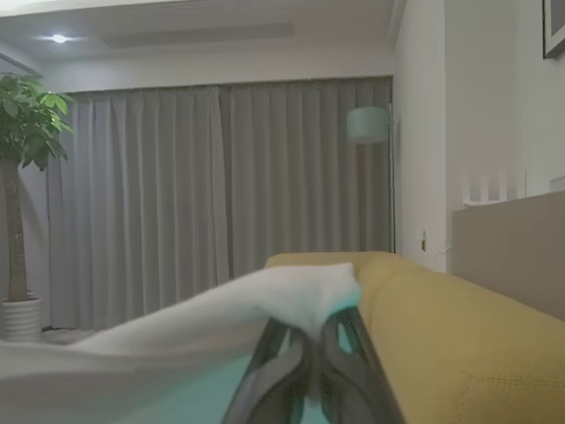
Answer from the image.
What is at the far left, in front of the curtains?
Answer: It is a leafy potted plant in a white pot.
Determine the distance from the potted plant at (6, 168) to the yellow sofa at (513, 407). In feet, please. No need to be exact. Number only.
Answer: 13
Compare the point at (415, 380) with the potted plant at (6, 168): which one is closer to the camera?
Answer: point at (415, 380)
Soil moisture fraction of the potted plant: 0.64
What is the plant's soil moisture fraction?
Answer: The plant's soil moisture fraction is 0.64.
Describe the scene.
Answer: A gripper holds up a piece of white and turquoise fabric in a living room. A yellow sofa runs along the right side, and closed grey curtains cover the far wall. A potted plant stands on the left, and a lamp with a pale teal shade is near the curtains.
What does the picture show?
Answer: It shows a robot or hand-held gripper holding white and turquoise cloth beside a yellow sofa in a curtained living room.
